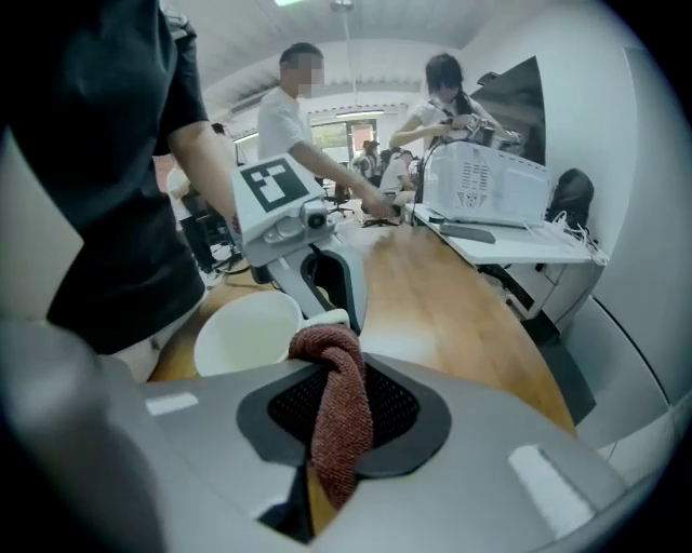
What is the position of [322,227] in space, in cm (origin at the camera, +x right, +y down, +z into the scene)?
(-2.7, -4.8, 16.7)

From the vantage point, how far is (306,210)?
0.15 meters

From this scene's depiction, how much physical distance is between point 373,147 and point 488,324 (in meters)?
3.99

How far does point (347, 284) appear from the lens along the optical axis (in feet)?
0.53

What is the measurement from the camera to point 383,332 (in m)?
0.21

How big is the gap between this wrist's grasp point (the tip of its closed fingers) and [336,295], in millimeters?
86

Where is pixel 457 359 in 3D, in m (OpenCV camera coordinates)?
(0.134, 0.105, 0.164)

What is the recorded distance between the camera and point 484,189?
0.40m

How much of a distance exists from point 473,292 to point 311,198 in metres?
0.30

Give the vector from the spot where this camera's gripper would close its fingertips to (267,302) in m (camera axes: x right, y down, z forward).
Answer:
(-0.064, -0.027, 0.027)

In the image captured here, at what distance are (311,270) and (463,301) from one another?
0.25m

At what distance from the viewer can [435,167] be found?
0.52 meters

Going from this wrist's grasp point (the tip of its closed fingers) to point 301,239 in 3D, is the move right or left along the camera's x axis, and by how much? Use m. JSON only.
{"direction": "left", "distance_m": 0.042}

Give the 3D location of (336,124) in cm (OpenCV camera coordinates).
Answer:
(-35.2, -457.5, 398.7)

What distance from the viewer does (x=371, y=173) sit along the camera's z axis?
9.652 feet

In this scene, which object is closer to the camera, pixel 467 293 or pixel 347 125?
pixel 467 293

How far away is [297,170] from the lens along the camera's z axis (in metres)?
0.15

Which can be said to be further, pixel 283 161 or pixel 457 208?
pixel 457 208

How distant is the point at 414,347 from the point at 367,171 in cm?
348.2

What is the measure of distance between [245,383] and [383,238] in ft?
1.59

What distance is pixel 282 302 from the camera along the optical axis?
0.420 ft

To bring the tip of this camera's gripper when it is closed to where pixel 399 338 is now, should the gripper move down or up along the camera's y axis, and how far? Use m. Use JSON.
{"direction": "down", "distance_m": 0.034}

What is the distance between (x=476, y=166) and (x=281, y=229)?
1.905 ft

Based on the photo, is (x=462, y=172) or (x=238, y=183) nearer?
(x=238, y=183)

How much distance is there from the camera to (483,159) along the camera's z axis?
0.35m

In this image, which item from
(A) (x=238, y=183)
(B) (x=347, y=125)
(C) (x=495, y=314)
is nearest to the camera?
(A) (x=238, y=183)

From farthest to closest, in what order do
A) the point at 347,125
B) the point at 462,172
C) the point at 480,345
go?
the point at 347,125 → the point at 462,172 → the point at 480,345
